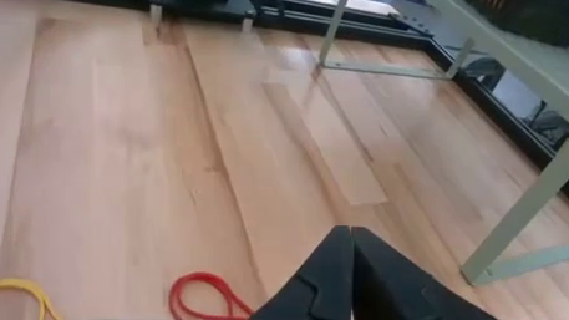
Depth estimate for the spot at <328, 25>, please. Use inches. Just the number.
22.5

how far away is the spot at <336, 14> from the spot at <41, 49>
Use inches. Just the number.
11.7

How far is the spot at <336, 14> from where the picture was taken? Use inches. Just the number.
18.4

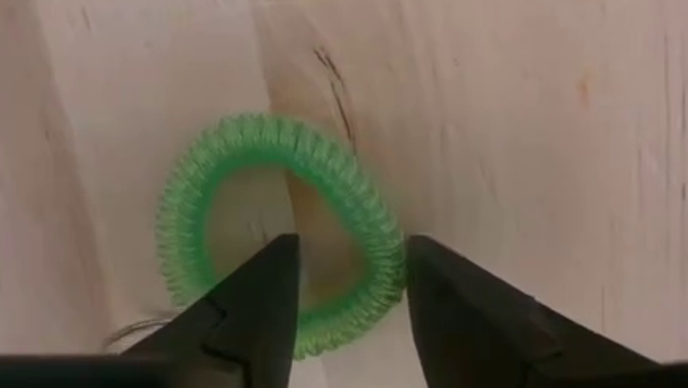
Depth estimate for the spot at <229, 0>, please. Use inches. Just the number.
3.6

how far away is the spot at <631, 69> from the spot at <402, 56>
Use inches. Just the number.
1.7

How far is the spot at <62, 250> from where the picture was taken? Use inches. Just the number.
3.9

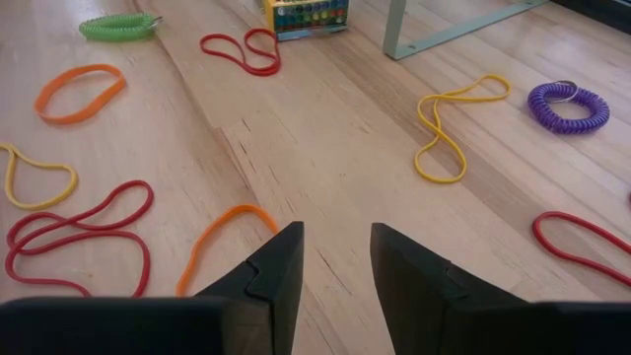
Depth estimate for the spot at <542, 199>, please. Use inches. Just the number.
7.3

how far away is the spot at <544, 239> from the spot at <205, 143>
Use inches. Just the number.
8.1

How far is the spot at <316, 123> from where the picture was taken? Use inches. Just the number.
8.8

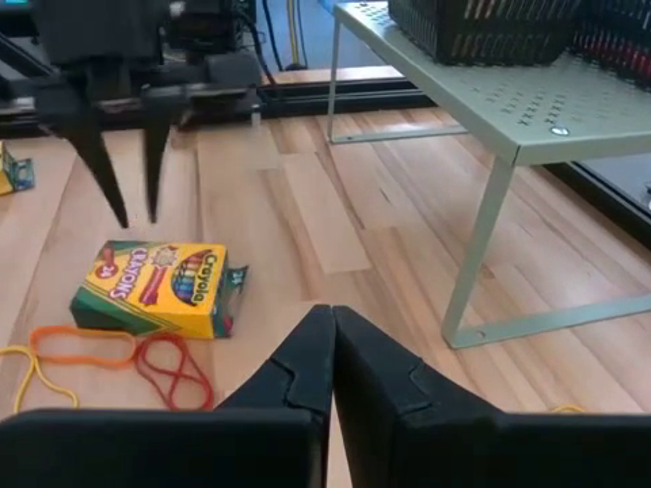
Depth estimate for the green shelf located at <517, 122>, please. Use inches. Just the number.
9.4

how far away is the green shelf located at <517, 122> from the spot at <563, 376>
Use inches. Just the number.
6.8

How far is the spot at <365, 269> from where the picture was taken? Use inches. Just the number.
14.5

